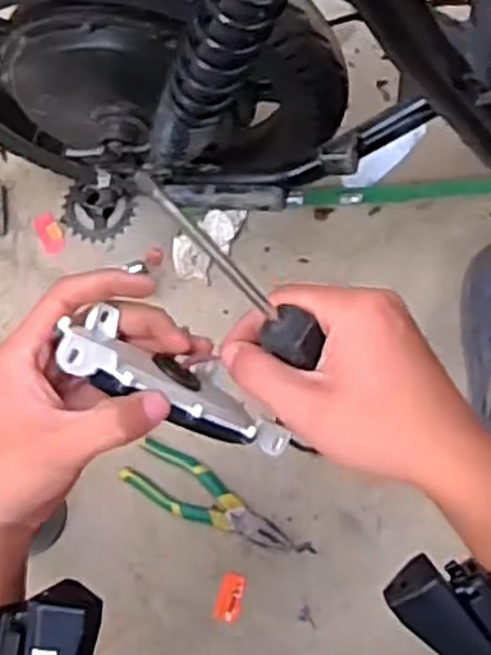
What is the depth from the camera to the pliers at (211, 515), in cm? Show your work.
Edges: (145, 439), (299, 551)
Real size across the line of sight ~ 20.5 cm
Size in pixels = sqrt((299 - 145)**2 + (551 - 439)**2) = 190 px
Focal length ~ 780 px
Distance from the camera = focal length * real size / size in pixels = 780 * 20.5 / 190 = 84.2 cm
